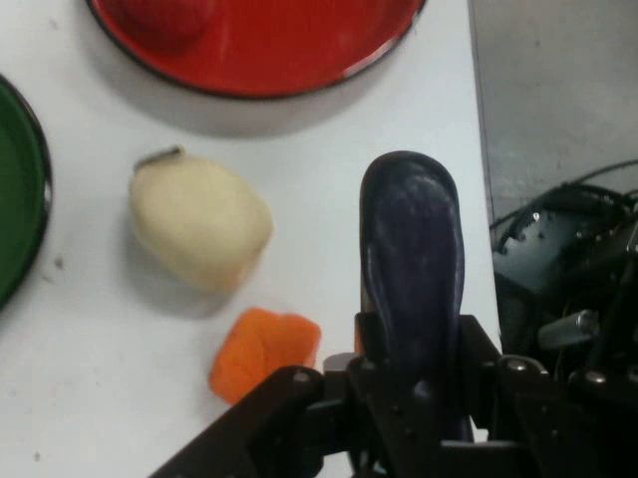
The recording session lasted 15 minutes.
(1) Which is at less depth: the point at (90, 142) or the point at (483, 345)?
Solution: the point at (483, 345)
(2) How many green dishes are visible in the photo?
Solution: One green dish is visible.
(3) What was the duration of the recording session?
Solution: 15 minutes
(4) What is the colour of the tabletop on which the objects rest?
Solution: The tabletop is white.
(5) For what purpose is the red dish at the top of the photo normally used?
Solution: It is normally used for holding or serving food.
